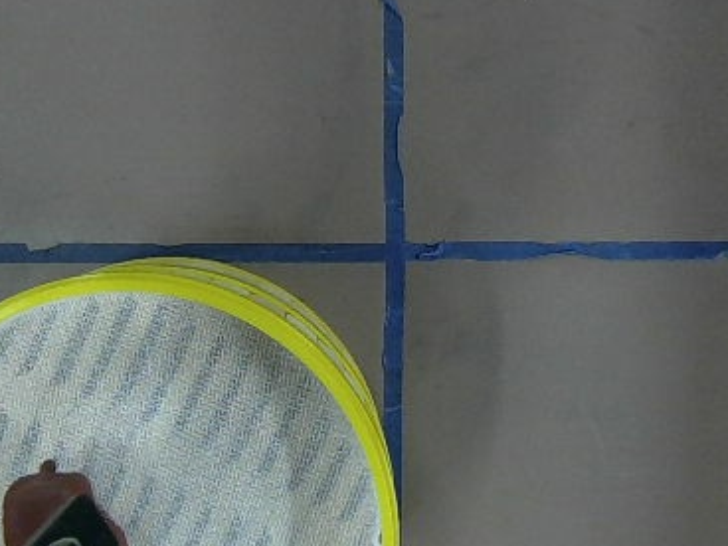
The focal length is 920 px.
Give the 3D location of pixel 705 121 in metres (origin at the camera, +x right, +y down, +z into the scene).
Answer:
(0.178, -0.079, 0.486)

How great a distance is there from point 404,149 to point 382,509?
7.68 inches

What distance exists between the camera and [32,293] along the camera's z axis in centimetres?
36.0

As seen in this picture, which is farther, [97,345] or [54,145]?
[54,145]

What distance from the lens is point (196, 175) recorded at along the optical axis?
0.476 meters

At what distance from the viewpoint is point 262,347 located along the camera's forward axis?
39.7 cm

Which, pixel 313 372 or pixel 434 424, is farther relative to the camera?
pixel 434 424

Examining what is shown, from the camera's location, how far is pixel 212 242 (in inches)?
18.85

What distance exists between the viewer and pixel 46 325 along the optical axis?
1.285ft

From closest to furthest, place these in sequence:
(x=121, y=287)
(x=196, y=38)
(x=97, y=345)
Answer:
(x=121, y=287)
(x=97, y=345)
(x=196, y=38)

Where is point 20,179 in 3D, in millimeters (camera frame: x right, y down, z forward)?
(-174, -47, 472)

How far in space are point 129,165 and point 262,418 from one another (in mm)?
158

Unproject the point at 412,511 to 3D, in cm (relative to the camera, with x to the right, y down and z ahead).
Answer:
(2.6, 13.0, 49.3)

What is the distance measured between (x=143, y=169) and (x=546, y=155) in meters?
0.208

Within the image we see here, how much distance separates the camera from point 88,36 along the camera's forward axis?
0.469 m

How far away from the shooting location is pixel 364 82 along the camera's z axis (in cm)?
47.7

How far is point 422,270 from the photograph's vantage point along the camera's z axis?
1.591ft

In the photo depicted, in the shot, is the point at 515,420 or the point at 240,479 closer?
the point at 240,479

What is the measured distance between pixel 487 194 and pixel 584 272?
2.61 inches

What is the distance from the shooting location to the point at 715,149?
0.488m

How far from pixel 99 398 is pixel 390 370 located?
15.7 centimetres

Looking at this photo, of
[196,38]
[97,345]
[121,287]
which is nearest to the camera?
[121,287]

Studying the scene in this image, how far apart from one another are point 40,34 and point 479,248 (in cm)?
24.6
